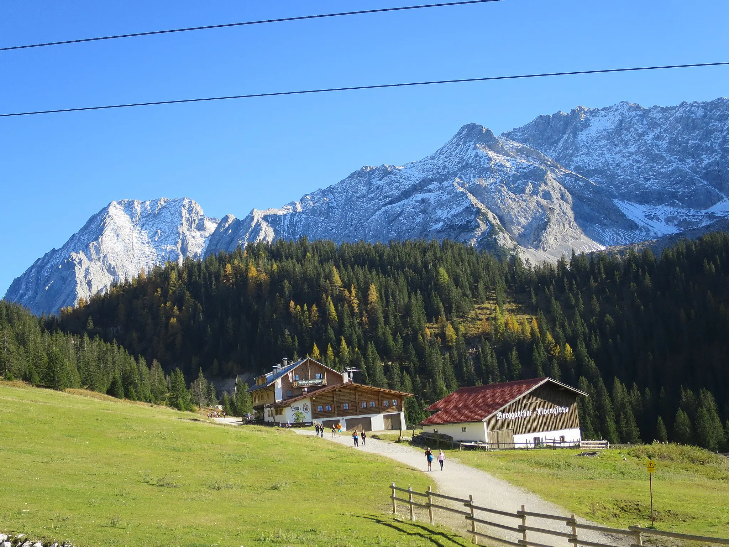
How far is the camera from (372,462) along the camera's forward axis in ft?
156

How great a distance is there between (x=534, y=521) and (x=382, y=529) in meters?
8.85

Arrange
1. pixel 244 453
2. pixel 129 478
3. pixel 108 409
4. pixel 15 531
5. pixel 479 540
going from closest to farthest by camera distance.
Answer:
pixel 15 531 < pixel 479 540 < pixel 129 478 < pixel 244 453 < pixel 108 409

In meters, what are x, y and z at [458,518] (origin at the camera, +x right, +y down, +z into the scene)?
(4.42, 11.54, 28.62)

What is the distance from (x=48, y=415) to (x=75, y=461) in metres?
17.6

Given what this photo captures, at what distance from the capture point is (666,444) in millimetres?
57000

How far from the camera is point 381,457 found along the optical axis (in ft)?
173

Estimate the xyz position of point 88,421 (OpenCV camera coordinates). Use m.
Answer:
(-22.63, 12.14, 49.81)

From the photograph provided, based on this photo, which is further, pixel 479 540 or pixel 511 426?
pixel 511 426

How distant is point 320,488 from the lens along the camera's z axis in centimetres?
3478

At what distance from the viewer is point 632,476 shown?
140ft

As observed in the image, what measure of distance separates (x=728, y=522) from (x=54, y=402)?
5869 cm

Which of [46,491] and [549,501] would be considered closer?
[46,491]

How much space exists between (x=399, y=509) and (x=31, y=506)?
1585cm

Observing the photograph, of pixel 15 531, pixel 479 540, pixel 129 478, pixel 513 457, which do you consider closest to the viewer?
pixel 15 531

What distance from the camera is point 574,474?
4294 cm

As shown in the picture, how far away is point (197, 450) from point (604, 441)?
137ft

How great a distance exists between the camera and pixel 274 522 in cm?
2356

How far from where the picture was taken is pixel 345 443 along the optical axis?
6625 centimetres

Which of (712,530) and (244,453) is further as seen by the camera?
(244,453)

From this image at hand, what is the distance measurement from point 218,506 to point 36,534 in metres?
9.19

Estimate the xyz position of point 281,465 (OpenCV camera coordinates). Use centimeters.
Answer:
(-581, 1334, 4222)

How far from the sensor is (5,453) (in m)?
33.8
